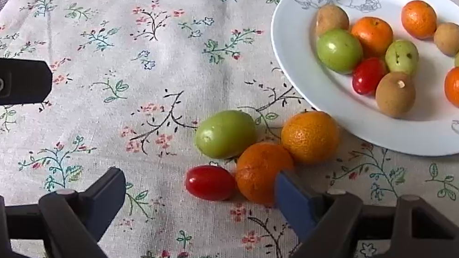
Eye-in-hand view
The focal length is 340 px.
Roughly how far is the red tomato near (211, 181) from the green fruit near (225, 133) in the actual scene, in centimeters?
2.9cm
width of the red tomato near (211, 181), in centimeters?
1.9cm
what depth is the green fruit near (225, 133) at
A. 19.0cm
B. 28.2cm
A.
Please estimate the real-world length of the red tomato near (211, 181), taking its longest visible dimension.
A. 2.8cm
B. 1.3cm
A.
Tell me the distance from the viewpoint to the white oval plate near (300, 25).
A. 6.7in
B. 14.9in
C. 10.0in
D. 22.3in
C.
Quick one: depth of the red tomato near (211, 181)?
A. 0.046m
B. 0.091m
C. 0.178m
C.
